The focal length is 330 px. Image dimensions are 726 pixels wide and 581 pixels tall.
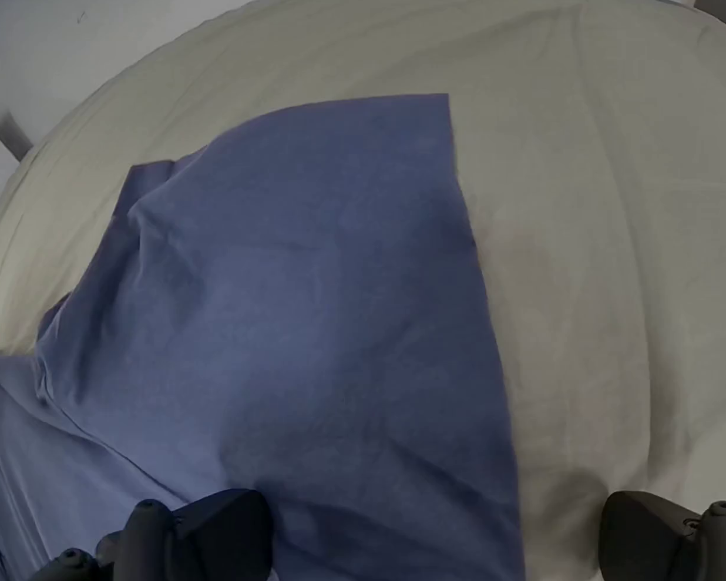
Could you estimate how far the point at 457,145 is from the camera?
126 millimetres

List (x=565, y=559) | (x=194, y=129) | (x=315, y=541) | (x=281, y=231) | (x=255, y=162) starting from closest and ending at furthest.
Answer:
(x=565, y=559), (x=315, y=541), (x=281, y=231), (x=255, y=162), (x=194, y=129)

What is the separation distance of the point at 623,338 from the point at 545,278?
31 mm

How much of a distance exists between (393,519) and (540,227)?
103mm

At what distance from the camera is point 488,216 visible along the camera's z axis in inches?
4.20

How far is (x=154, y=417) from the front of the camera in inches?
4.60

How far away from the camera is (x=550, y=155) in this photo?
0.114 metres

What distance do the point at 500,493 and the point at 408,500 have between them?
26 millimetres

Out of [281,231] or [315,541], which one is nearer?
[315,541]

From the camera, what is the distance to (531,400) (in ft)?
0.254

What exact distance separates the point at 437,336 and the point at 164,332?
11.4 cm

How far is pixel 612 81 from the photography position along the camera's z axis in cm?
13.5

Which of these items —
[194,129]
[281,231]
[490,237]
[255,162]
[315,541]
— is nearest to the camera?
[315,541]

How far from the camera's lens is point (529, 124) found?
4.94 inches

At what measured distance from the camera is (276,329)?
0.112 metres

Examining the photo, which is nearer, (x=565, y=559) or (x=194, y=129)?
(x=565, y=559)

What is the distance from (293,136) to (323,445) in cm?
13.5

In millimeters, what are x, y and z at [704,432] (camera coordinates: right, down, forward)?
(102, 40, 56)

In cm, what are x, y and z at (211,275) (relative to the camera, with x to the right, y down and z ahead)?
(-6.4, -0.8, 13.2)

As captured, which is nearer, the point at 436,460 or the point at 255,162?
the point at 436,460

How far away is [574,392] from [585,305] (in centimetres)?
2.8

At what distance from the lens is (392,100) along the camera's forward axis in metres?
0.149

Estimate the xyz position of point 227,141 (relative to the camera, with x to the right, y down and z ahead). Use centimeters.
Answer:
(-7.6, -8.1, 16.5)
